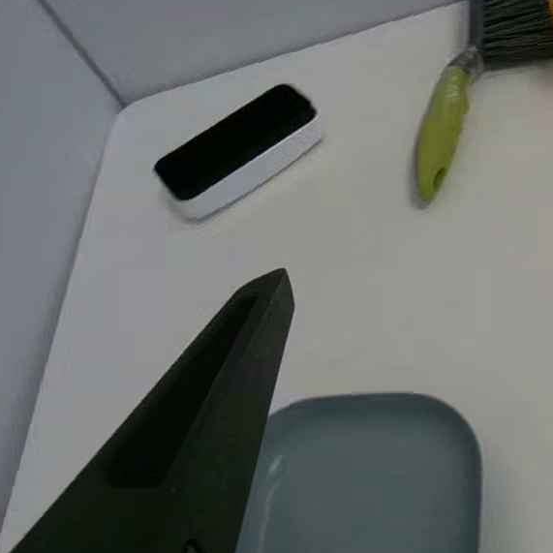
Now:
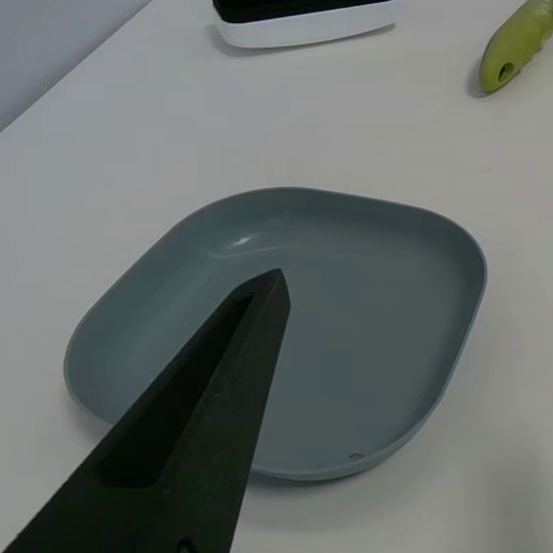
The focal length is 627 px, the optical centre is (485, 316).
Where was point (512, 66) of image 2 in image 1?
[444, 169]
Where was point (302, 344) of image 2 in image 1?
[354, 544]
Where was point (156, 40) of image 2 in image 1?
[120, 222]
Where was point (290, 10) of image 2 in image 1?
[228, 168]
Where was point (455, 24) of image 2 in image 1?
[377, 110]
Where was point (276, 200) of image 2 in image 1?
[290, 413]
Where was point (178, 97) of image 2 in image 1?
[166, 292]
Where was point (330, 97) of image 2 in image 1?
[293, 249]
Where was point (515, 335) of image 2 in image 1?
[514, 484]
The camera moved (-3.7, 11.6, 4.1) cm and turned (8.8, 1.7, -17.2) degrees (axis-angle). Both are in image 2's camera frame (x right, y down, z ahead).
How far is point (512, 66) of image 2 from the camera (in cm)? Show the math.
Match in image 1: (444, 169)
Lens distortion: small
Corrected for the turn = (444, 169) rotated by (-8.8, -1.7, 17.2) degrees = (457, 258)
Disparity in y = 258 - 66 = 192 px
Pixels from centre = 258 - 316 = -58 px
Depth = (focal length · move down - pixels from centre · move ahead) / disparity = (627 · 11.6 - (-58) · 4.1) / 192 = (7273.2 - (-237.8)) / 192 = 7511 / 192 = 39.1 cm
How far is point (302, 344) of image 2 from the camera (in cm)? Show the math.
Match in image 1: (354, 544)
Lens distortion: small
Corrected for the turn = (354, 544) rotated by (-8.8, -1.7, 17.2) degrees = (244, 604)
Disparity in y = 604 - 344 = 260 px
Pixels from centre = 604 - 316 = 288 px
Depth = (focal length · move down - pixels from centre · move ahead) / disparity = (627 · 11.6 - 288 · 4.1) / 260 = (7273.2 - 1180.8) / 260 = 6092.4 / 260 = 23.4 cm
